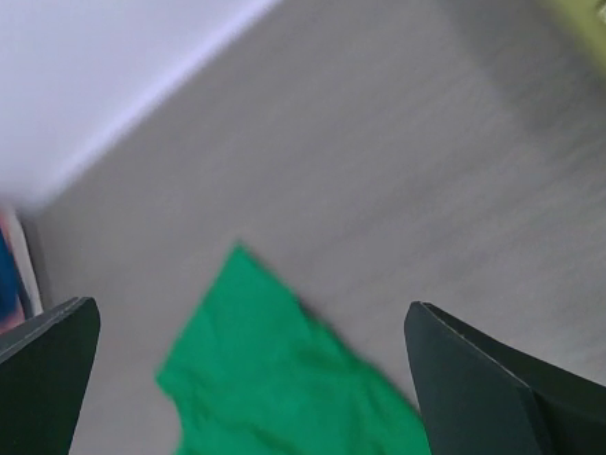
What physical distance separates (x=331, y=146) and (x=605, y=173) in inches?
8.68

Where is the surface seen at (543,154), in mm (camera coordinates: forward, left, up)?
(405, -173, 52)

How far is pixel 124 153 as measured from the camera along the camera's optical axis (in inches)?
26.72

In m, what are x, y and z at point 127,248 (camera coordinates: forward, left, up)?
(0.639, 0.214, -0.025)

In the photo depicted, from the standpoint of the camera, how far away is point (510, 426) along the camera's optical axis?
91mm

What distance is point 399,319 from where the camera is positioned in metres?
0.438

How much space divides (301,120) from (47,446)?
45.1 centimetres

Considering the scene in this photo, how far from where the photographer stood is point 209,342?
536 mm

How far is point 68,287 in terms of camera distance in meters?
0.691

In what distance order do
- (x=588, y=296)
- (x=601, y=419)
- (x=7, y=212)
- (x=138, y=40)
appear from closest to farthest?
(x=601, y=419) < (x=588, y=296) < (x=138, y=40) < (x=7, y=212)

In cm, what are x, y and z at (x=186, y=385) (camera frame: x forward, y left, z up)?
(54.0, 12.1, -16.3)

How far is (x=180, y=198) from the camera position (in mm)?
605

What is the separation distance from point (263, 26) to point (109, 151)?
256 mm

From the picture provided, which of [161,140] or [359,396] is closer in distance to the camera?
[359,396]

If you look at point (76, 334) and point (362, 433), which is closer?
point (76, 334)

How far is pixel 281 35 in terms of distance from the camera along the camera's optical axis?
569mm

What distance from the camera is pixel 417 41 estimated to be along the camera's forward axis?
1.572 ft

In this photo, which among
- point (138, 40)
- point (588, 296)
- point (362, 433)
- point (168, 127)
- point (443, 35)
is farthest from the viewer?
point (168, 127)

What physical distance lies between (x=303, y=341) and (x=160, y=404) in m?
0.198

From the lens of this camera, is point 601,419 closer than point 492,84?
Yes

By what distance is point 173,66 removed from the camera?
0.597 meters

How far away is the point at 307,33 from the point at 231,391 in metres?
0.361

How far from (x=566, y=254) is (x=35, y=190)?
631 mm
